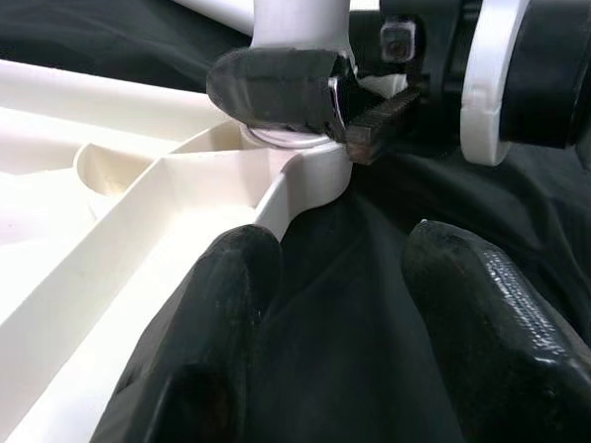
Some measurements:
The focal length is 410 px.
the depth at the surface at column 518, row 23? Give it in mm. No need to be exact. Number only.
106
Report the depth value at the surface at column 217, row 261. Give it in mm. No need to be exact. Number only.
74
Estimate depth: the surface at column 328, row 361. Give it in mm. No need to be exact. Number only.
152
So how far away from us is the surface at column 250, row 172 in this picture? Give it in mm. No need to be exact. Number only.
178
Report the depth value at the surface at column 577, row 55. Give it in mm. No need to be exact. Number only.
101
If you measured from the camera, would the surface at column 314, row 222 or the surface at column 233, row 100 be closer?
surface at column 233, row 100
Tell me the distance between the surface at column 518, row 23 and the surface at column 250, row 172. Give it in mm. No need to be exact. Number only.
112
